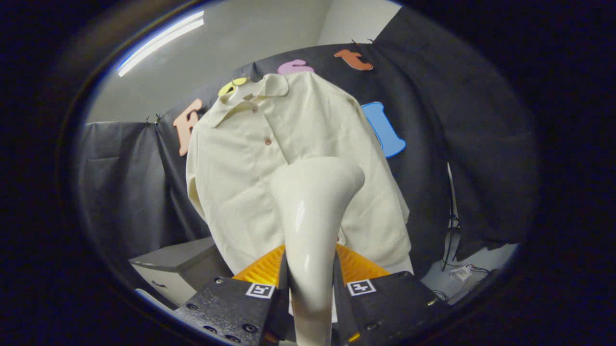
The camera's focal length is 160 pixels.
- estimated depth of the steamer at (310, 216): 114 mm
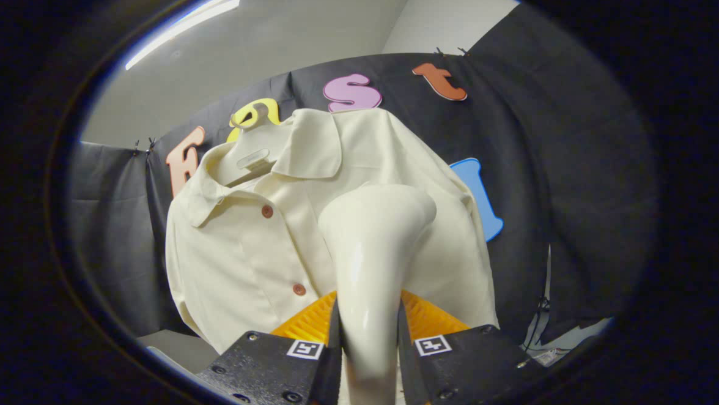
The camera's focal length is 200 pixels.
- estimated depth of the steamer at (372, 253): 112 mm
